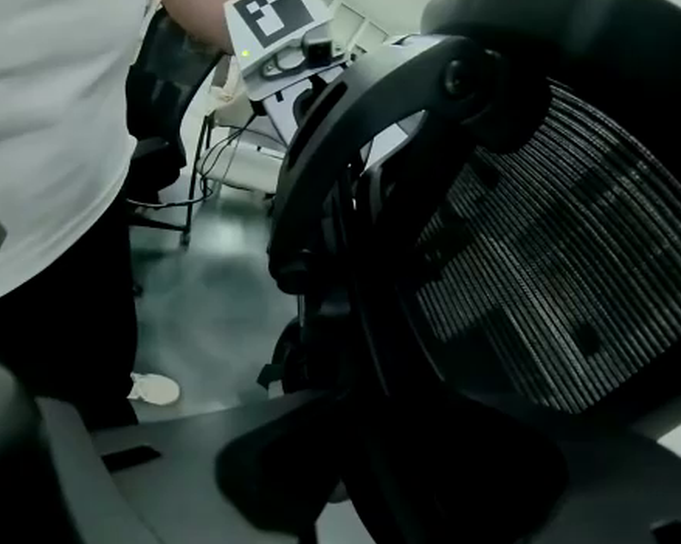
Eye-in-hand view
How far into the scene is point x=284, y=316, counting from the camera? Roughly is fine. It's 4 feet away.
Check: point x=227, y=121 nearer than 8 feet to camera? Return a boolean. true
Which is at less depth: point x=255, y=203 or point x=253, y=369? Point x=253, y=369, I think.
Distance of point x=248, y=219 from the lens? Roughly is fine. That's 5 feet.
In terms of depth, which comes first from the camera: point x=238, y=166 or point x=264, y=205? The nearer one is point x=238, y=166.
